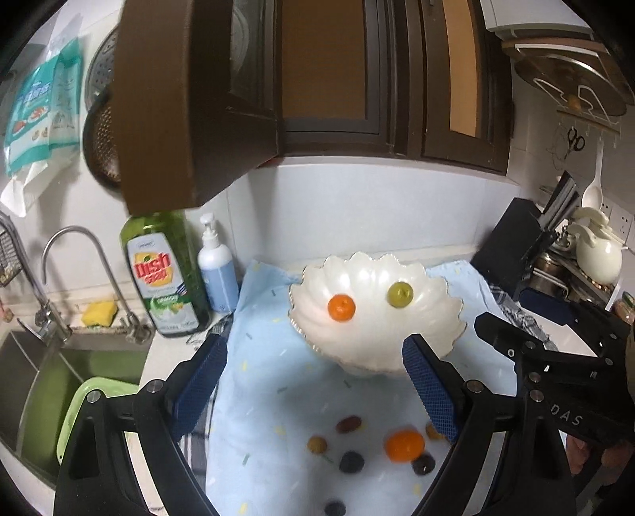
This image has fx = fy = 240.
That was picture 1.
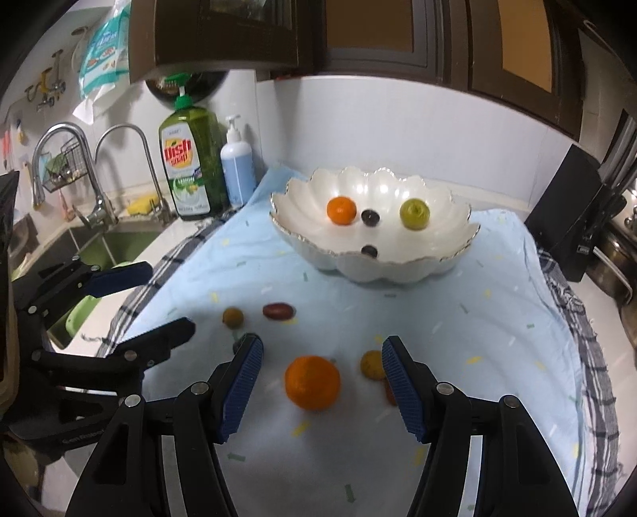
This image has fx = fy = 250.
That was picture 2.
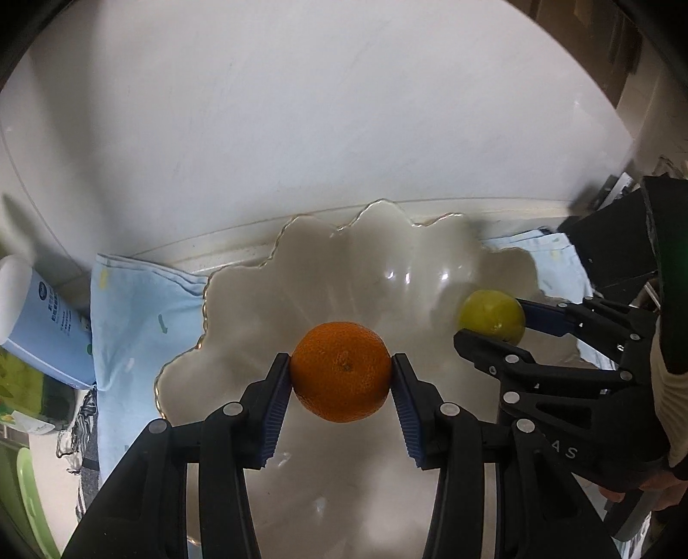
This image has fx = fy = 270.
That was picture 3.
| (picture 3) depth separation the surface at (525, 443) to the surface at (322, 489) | 7.6 cm. |
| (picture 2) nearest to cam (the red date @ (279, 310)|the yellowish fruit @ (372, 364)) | The yellowish fruit. |
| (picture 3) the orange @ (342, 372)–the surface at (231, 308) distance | 7.4 cm. |
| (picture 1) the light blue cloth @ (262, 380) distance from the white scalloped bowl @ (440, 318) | 29.8 cm. |
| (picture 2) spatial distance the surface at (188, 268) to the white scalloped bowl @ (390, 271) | 26.6 cm. |
